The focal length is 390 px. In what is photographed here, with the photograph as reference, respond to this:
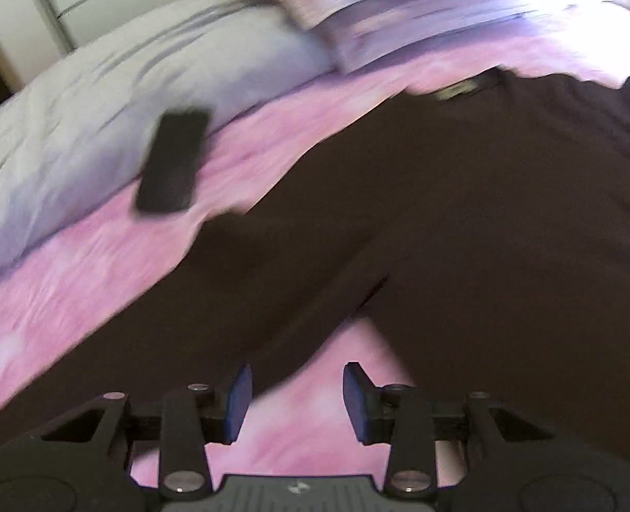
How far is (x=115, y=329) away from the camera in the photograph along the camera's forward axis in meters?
0.34

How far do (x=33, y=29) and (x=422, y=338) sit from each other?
2.27 m

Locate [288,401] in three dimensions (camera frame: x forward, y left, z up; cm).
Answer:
(26.2, 1.9, -10.3)

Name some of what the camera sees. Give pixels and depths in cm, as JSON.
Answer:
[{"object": "grey sheet", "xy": [21, 142], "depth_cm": 44.7}, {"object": "pink mottled bedspread", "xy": [46, 318], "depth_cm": 36.5}, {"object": "dark phone", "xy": [174, 160], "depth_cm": 45.5}]

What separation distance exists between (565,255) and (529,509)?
28.6 cm

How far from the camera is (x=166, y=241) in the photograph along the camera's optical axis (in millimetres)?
399

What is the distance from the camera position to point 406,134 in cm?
40.9

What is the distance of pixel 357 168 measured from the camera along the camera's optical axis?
1.280 feet

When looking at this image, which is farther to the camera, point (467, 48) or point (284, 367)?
point (467, 48)

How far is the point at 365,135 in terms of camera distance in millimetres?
422

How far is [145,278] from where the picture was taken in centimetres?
37.2

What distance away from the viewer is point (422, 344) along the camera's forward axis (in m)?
0.26

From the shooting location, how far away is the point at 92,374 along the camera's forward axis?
0.30 m

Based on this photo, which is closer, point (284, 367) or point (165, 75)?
point (284, 367)

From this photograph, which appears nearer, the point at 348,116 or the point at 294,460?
the point at 294,460

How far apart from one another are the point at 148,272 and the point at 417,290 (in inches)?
10.48

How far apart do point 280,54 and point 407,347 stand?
449 millimetres

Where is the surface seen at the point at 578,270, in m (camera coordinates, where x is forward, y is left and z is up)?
(0.262, -0.215, -0.007)
